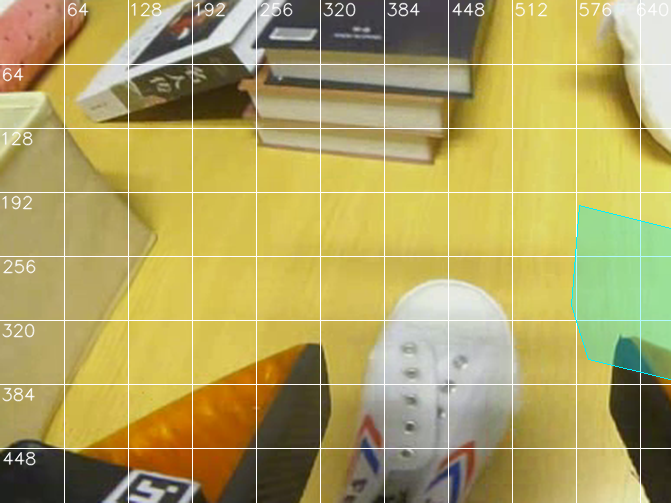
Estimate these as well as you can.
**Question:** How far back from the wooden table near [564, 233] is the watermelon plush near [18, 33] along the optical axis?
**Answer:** Approx. 23.0 centimetres

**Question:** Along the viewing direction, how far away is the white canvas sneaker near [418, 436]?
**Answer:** Approx. 29.5 centimetres

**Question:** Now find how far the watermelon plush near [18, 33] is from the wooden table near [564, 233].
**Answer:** Approx. 70.2 centimetres

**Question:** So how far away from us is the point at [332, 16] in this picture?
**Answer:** Approx. 40.6 centimetres

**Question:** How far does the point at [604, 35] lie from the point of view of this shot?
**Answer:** Approx. 50.5 centimetres

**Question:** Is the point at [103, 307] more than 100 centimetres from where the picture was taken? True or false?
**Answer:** False

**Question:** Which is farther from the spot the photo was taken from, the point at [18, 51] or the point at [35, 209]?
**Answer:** The point at [18, 51]

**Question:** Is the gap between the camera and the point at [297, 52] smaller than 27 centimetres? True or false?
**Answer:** False

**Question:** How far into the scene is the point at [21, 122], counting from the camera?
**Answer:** Approx. 36.1 centimetres

